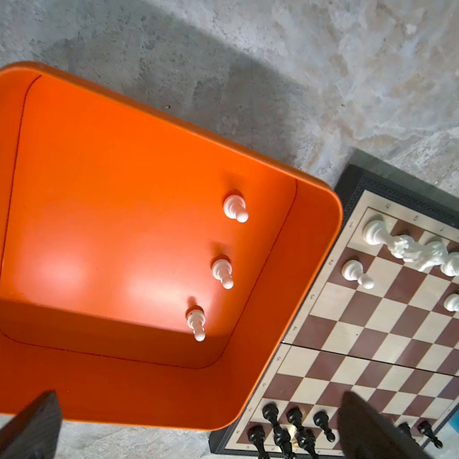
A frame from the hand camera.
Operator: On which side, left or right, of the fingers is the white pawn at pixel 352,269?
Robot: Right for the white pawn at pixel 352,269.
Operator: Verify: TCP axis passes within 4.6 cm of the orange tray at pixel 99,228. (Y/N)
Robot: N.
Operator: whats the distance to the bare brown square at pixel 317,327 from the gripper fingers
In cm, please.
Robot: It's 19.1 cm.
